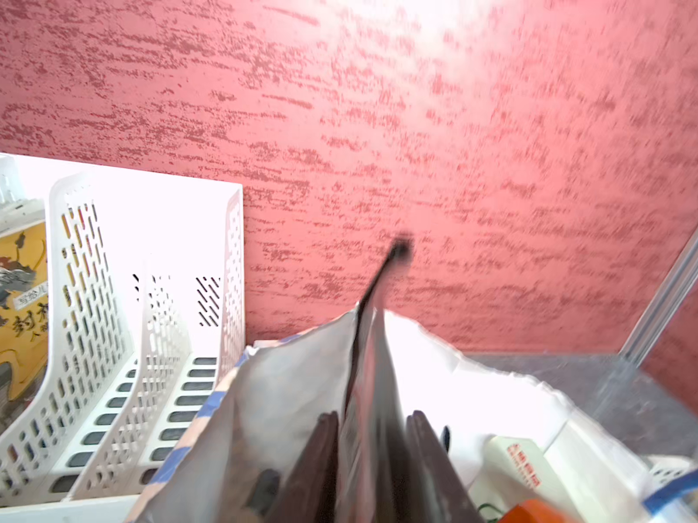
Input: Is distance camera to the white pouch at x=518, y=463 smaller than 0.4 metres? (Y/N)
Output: Y.
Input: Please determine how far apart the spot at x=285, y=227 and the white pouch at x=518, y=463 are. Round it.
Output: 0.40 metres.
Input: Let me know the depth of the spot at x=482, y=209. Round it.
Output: 0.49 metres.
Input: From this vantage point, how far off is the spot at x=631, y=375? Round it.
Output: 0.58 metres.
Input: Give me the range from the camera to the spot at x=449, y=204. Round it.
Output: 0.48 metres.
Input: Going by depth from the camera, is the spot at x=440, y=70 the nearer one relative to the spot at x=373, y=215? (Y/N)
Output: Y.
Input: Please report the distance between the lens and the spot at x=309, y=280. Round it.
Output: 0.52 metres.
